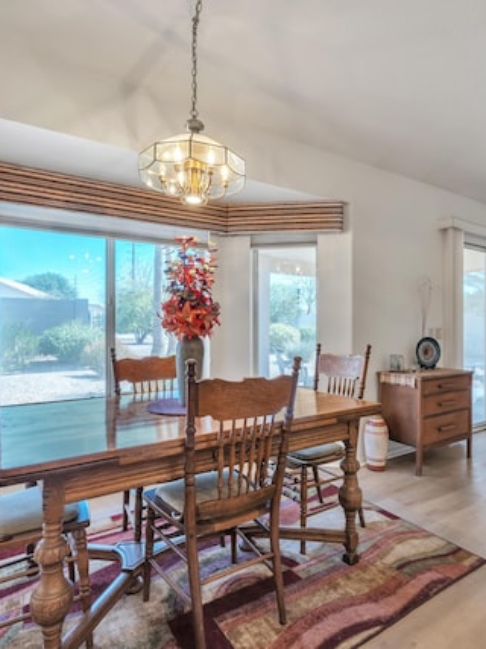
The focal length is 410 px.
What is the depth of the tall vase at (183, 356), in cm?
194.5
